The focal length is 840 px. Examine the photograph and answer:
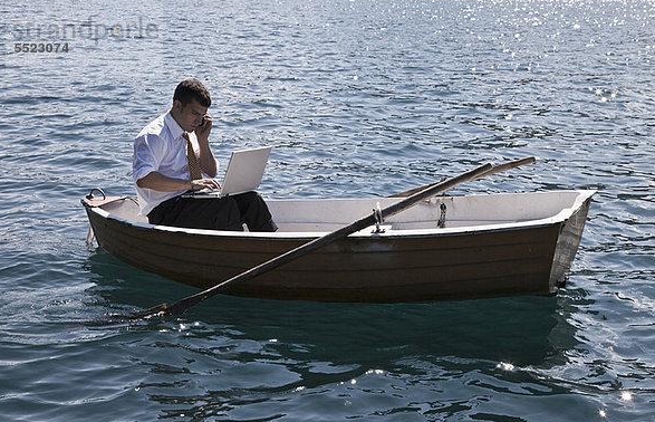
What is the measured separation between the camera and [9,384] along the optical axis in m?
6.61

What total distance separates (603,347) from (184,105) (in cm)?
438

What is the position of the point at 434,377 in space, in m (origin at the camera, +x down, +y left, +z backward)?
(1.33, -0.85, -6.73)

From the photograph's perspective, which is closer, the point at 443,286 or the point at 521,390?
the point at 521,390

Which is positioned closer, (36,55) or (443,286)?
(443,286)

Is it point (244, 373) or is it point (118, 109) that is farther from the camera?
point (118, 109)

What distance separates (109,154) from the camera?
14.7 meters

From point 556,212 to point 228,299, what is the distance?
3.39 metres

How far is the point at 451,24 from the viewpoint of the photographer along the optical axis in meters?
55.8

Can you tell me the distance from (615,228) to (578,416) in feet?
17.0

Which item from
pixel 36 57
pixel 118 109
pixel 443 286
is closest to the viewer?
pixel 443 286

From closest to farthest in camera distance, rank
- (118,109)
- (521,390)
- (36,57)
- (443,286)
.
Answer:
(521,390), (443,286), (118,109), (36,57)

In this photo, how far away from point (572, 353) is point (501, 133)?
33.5 ft

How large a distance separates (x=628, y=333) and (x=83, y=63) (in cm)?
2183

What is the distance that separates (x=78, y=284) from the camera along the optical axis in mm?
8810

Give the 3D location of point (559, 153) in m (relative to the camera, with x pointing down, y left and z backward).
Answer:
(-1.02, -4.13, -15.02)

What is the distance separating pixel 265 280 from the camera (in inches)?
317

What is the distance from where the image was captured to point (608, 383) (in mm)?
6648

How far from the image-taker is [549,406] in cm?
624

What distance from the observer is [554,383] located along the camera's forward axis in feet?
21.7

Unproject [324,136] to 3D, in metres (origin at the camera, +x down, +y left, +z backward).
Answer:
(-1.46, 0.07, -16.66)

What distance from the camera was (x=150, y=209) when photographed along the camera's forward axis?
331 inches

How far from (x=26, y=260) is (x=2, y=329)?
1919 mm
